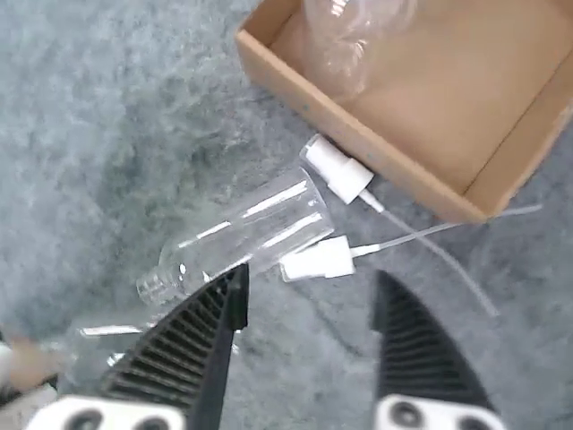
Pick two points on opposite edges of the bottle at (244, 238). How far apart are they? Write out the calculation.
Real size ≈ 12.9 cm
Endpoints: (140, 297), (320, 196)
Apparent size = √((320 − 140)² + (297 − 196)²) = 206 px
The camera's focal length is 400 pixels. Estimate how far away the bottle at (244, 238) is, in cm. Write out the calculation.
Distance from the camera = focal length × real size ÷ apparent size = 400 × 12.9 ÷ 206 = 25.0 cm
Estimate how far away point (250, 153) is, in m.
0.256
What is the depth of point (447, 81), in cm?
25.5
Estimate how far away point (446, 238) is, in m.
0.245
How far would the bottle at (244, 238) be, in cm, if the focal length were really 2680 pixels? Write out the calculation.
Distance from the camera = focal length × real size ÷ apparent size = 2680 × 12.9 ÷ 206 = 167.8 cm
